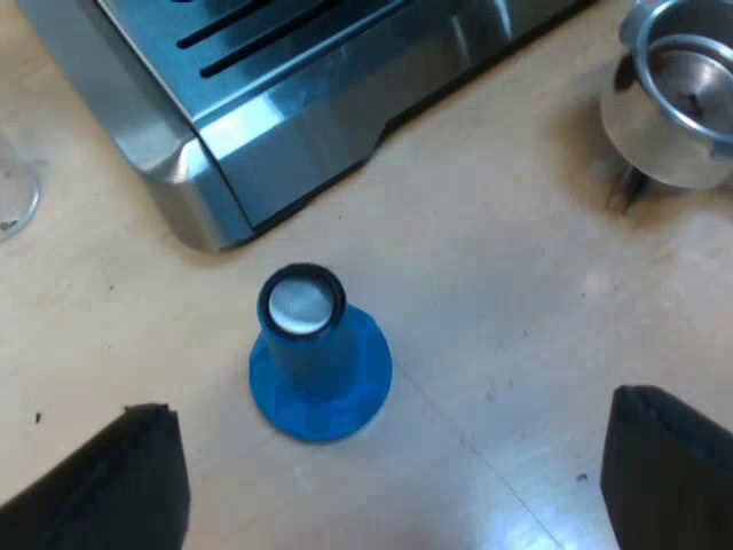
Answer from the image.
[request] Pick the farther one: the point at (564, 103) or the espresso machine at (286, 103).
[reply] The point at (564, 103)
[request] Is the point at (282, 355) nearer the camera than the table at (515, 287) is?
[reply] Yep
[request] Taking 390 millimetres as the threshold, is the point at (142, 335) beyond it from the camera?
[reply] Nope
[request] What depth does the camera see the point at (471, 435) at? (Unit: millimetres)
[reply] Approx. 246 millimetres
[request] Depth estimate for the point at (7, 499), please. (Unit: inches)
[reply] Approx. 9.4 inches
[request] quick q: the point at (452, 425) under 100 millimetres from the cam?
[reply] Nope
